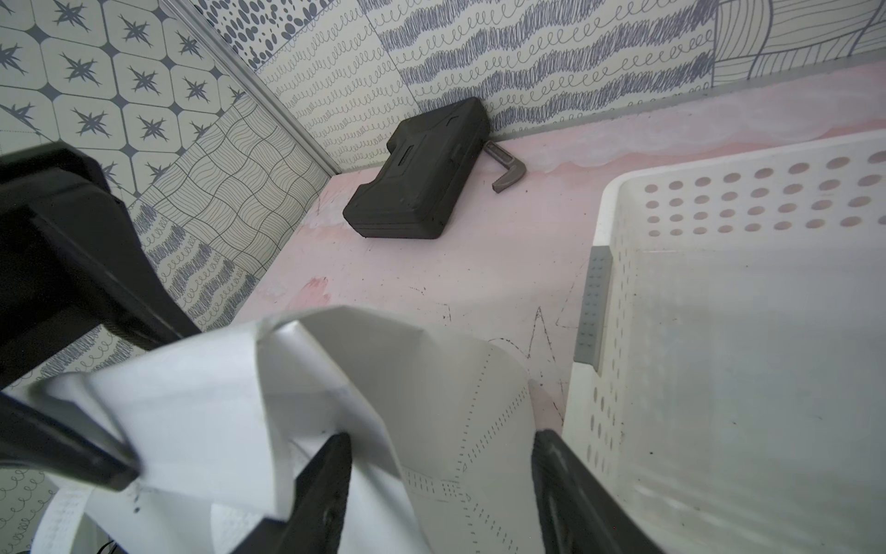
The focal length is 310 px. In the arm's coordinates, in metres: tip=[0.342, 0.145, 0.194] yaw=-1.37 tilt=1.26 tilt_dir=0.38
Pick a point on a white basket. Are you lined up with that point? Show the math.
White basket: pixel (727, 406)
Going straight down, the gripper lands at: (569, 522)
Offset right in the image: about 0.115 m
Offset up in the image: about 0.051 m
Image right, in the arm's axes = (cos(yaw), sin(yaw)) = (cos(-1.37), sin(-1.37)) = (0.199, -0.980)
Image up, in the arm's axes = (-sin(yaw), cos(yaw)) = (0.980, 0.199)
Move = offset right * image right + offset up * image up = 0.115 * (0.199, -0.980) + 0.051 * (0.980, 0.199) = (0.073, -0.103) m
New position = tip + move = (0.342, 0.145) + (0.073, -0.103) = (0.415, 0.042) m
Distance to move = sqrt(0.073^2 + (-0.103)^2) = 0.126 m
Lined up (within 0.02 m)? 0.126 >= 0.02, so no
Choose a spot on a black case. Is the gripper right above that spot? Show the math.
Black case: pixel (401, 206)
Going straight down, the gripper lands at: (569, 522)
Offset right in the image: about -0.124 m
Offset up in the image: about 0.324 m
Image right, in the arm's axes = (cos(yaw), sin(yaw)) = (cos(-1.37), sin(-1.37)) = (0.199, -0.980)
Image up, in the arm's axes = (-sin(yaw), cos(yaw)) = (0.980, 0.199)
Move = offset right * image right + offset up * image up = -0.124 * (0.199, -0.980) + 0.324 * (0.980, 0.199) = (0.293, 0.186) m
New position = tip + move = (0.342, 0.145) + (0.293, 0.186) = (0.635, 0.331) m
Distance to move = sqrt(0.293^2 + 0.186^2) = 0.347 m
Lined up (within 0.02 m)? 0.347 >= 0.02, so no
